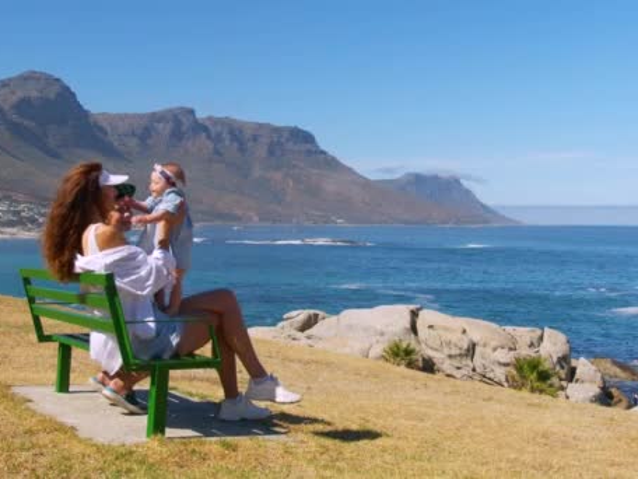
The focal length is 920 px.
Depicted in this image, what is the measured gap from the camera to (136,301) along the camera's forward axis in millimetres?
7255

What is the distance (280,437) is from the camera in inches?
311

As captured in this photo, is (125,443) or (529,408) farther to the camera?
(529,408)

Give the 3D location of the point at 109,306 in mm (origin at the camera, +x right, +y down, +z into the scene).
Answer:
(-1587, 505, 6925)

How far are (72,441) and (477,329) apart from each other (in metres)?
23.5

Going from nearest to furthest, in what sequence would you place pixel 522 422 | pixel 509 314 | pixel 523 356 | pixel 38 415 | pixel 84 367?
pixel 38 415
pixel 522 422
pixel 84 367
pixel 523 356
pixel 509 314

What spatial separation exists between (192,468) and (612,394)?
24764 millimetres

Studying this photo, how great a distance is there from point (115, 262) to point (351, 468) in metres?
2.45

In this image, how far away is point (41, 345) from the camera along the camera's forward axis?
16464 millimetres

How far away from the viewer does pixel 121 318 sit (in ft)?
22.9

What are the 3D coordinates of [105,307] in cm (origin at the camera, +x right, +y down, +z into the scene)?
(-165, 53, 706)

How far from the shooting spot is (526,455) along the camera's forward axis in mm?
8862

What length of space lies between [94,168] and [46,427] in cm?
213

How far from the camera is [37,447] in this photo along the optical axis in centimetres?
677

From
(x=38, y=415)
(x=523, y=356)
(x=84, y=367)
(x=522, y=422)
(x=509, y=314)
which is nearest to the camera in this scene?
(x=38, y=415)

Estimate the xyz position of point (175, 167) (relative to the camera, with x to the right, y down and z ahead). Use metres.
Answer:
(-1.29, -0.65, 8.24)

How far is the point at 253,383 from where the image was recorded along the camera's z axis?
801 centimetres

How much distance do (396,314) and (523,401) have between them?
15.1 m

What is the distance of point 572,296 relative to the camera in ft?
258

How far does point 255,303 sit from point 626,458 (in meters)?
59.0

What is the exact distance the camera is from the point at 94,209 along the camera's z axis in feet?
24.5

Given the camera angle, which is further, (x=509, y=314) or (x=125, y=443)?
(x=509, y=314)

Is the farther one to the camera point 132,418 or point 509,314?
point 509,314
